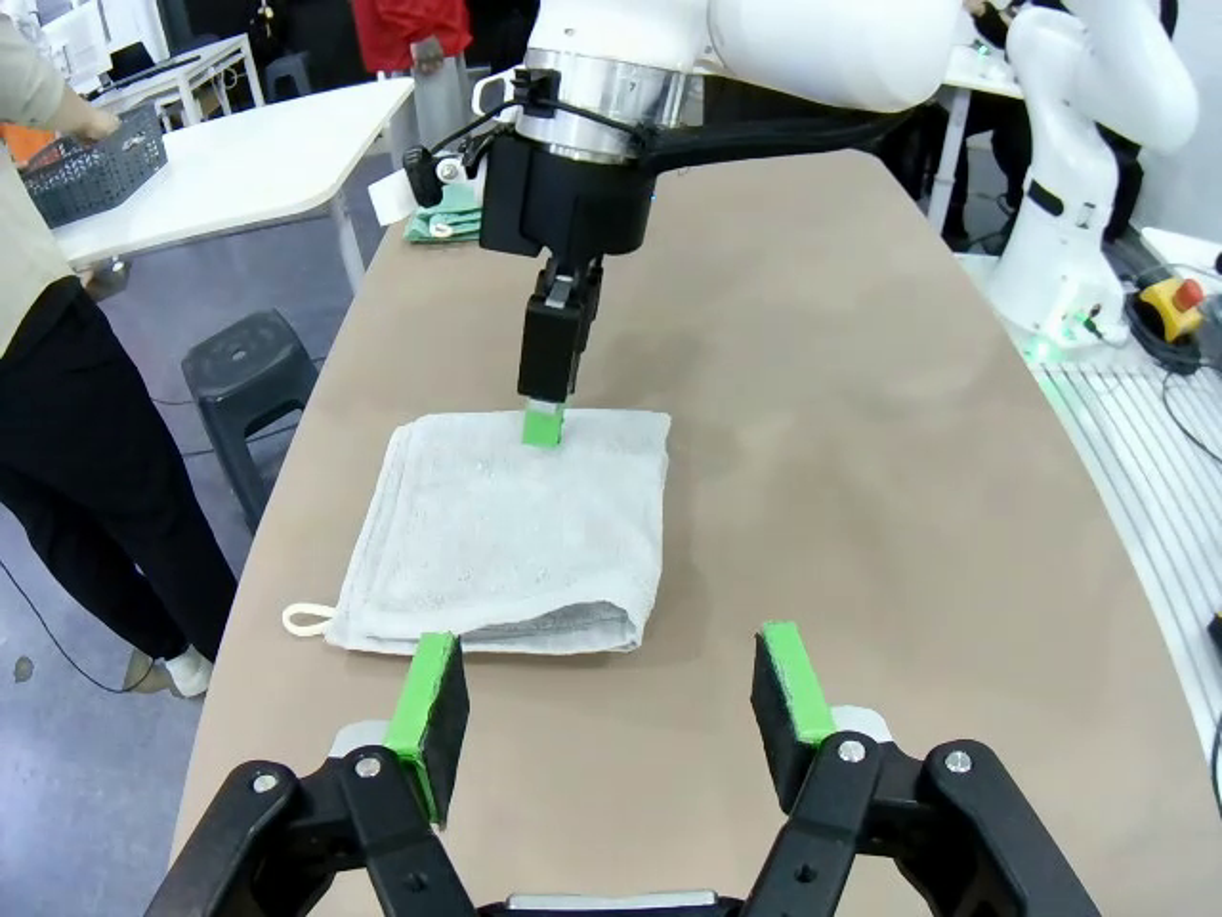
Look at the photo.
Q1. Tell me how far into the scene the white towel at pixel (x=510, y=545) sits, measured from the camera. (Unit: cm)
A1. about 41.7 centimeters

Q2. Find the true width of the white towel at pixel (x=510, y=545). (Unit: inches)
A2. about 7.5 inches

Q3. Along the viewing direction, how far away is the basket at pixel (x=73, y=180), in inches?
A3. about 34.5 inches

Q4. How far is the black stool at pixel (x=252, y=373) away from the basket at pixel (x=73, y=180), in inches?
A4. about 22.1 inches

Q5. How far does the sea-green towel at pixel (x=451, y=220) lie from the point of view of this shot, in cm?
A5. about 67.5 centimeters

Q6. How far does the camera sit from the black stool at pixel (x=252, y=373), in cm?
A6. about 130.1 centimeters

